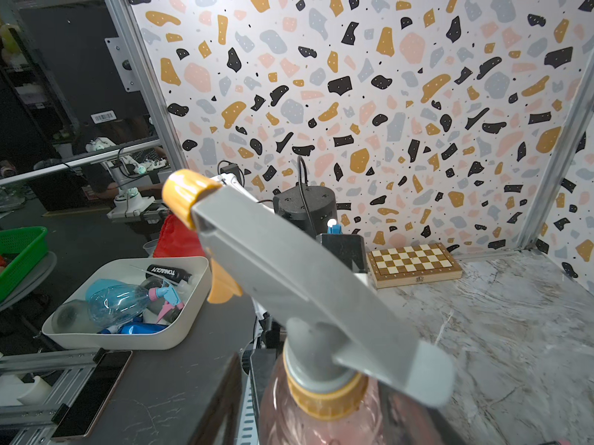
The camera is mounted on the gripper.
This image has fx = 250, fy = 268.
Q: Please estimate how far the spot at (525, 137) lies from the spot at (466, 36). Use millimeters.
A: My estimate is 303 millimeters.
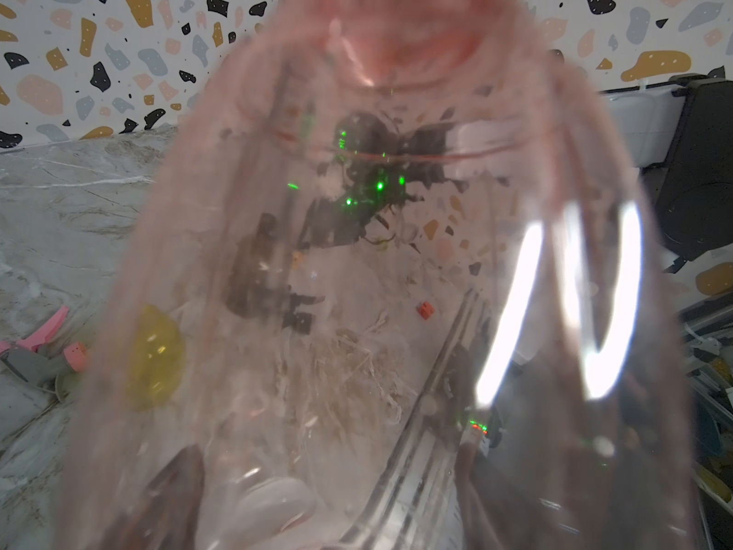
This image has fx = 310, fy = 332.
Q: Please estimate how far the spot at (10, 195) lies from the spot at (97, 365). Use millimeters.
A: My estimate is 290 millimeters.
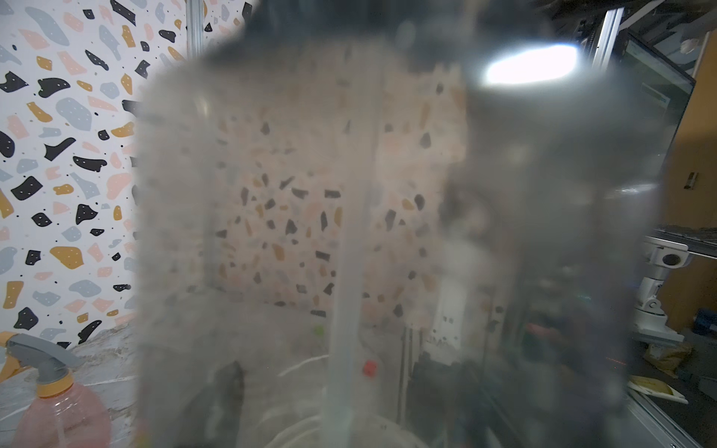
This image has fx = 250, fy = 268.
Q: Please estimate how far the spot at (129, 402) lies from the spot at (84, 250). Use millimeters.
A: My estimate is 343 millimeters.
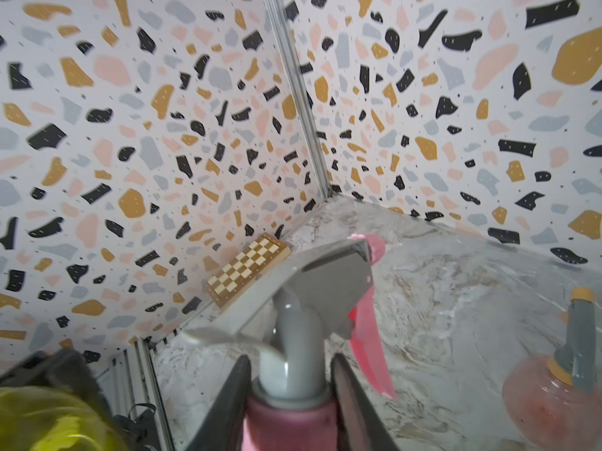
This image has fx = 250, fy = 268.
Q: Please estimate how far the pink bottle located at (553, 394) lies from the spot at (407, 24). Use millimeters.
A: My estimate is 563 millimeters.
